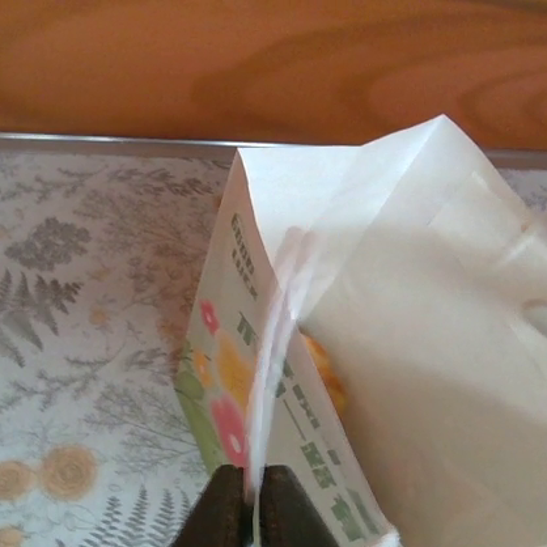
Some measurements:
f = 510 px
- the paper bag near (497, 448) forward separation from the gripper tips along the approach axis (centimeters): 10
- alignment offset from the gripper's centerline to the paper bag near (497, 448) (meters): right: 0.11, then down: 0.08
